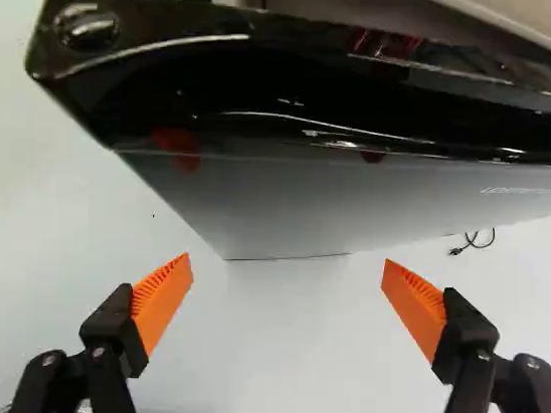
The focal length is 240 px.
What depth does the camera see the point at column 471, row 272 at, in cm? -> approx. 95.2 cm
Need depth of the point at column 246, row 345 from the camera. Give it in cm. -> approx. 75.7 cm
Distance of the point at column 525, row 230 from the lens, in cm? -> approx. 104.3 cm
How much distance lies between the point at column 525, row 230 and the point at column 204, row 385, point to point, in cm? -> approx. 148.0 cm
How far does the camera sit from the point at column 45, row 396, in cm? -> approx. 8.9 cm
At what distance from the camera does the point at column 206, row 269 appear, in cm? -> approx. 78.8 cm
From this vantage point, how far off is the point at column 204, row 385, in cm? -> approx. 71.2 cm
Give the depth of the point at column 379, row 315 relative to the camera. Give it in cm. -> approx. 85.4 cm
